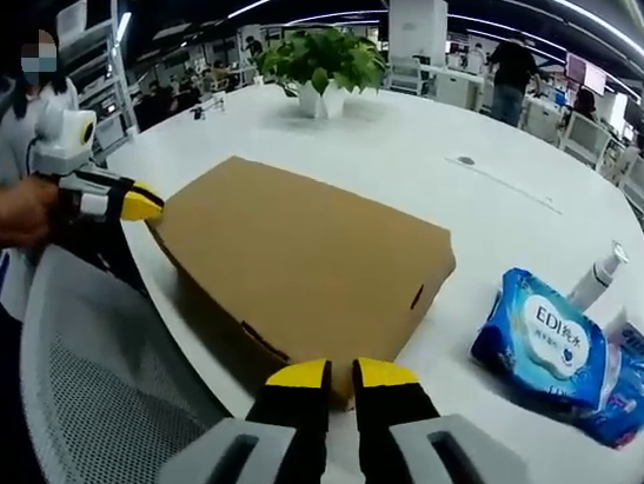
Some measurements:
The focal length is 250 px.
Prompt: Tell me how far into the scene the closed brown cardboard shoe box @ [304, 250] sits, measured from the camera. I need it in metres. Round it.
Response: Around 0.18 metres.

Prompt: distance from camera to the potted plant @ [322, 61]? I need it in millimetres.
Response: It's 540 millimetres away.

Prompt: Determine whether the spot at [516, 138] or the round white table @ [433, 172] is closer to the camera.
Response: Going with the round white table @ [433, 172].

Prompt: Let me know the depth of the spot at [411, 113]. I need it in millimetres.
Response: It's about 717 millimetres away.

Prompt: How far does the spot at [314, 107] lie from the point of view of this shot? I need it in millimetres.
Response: 679 millimetres from the camera.

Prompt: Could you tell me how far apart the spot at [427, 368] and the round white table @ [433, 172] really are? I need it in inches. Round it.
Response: Approximately 14 inches.

